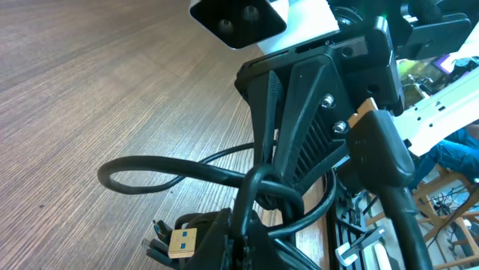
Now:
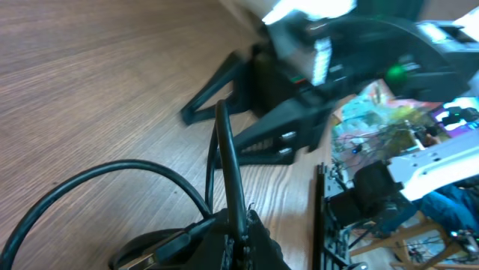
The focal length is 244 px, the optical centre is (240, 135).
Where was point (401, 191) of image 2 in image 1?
[409, 148]
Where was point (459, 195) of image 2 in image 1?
[475, 140]
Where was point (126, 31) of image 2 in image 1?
[95, 39]
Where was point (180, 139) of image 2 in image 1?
[169, 137]
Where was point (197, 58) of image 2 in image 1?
[176, 53]
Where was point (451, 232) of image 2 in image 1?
[474, 179]
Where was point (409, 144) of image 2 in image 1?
[417, 98]
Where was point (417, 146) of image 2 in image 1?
[424, 99]
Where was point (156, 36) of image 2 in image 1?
[127, 38]
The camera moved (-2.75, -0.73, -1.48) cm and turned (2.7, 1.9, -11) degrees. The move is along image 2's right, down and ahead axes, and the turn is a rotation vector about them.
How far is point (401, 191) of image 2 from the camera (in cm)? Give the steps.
Match in image 1: (409, 148)
Lens distortion: small
Without the rotation = (409, 148) rotated by (-2.7, -1.9, 11) degrees = (392, 190)
Shift in x = 392 - 401 = -9 px, too small to triangulate
Estimated depth: about 38.4 cm
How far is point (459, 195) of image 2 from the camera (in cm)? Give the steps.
Match in image 1: (475, 140)
Lens distortion: small
Without the rotation = (475, 140) rotated by (-2.7, -1.9, 11) degrees = (455, 194)
Shift in x = 455 - 459 = -4 px, too small to triangulate
Estimated depth: about 135.9 cm
